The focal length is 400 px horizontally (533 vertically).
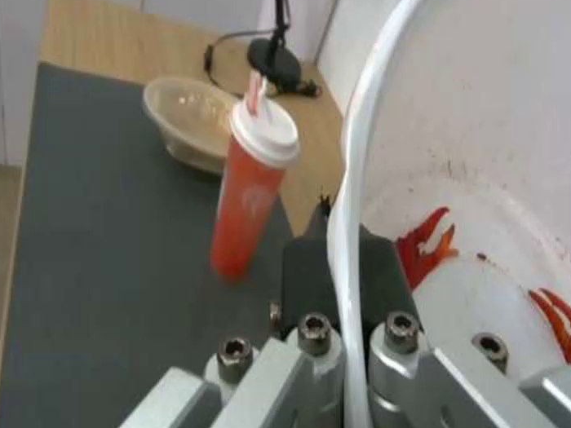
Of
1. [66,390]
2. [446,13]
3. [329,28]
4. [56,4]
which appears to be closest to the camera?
[446,13]

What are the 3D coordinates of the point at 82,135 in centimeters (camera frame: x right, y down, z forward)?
(-31.4, -9.1, 62.1)

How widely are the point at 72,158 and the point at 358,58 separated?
693mm

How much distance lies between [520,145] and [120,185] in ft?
1.773

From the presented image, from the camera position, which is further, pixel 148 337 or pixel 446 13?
pixel 148 337

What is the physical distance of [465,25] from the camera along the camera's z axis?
0.161m

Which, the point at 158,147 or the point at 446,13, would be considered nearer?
the point at 446,13

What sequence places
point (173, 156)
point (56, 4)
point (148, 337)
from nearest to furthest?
point (148, 337)
point (173, 156)
point (56, 4)

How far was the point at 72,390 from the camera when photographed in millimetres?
414

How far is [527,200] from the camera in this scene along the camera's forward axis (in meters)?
0.197

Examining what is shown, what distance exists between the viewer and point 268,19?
142.2cm

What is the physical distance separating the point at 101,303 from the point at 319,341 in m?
0.456

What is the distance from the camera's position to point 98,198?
1.862ft

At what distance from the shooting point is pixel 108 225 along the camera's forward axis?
21.54 inches

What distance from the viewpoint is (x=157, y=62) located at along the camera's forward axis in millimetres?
809

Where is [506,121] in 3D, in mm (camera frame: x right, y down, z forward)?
(107, -34, 188)

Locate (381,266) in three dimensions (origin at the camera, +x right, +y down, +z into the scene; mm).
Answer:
(28, 11, 114)

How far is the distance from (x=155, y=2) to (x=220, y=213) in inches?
41.93

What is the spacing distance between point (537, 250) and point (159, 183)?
541mm

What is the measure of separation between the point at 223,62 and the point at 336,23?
1.193ft

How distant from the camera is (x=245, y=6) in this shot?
1.458 metres

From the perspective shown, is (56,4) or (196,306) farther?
(56,4)

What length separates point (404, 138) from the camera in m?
0.177
